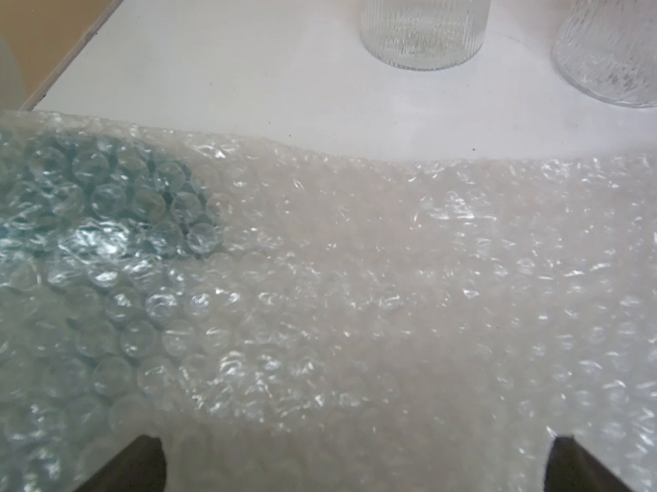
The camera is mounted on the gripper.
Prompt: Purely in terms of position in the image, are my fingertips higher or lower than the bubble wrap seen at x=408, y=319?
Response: lower

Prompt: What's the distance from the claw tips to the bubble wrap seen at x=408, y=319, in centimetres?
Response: approx. 7.3 centimeters

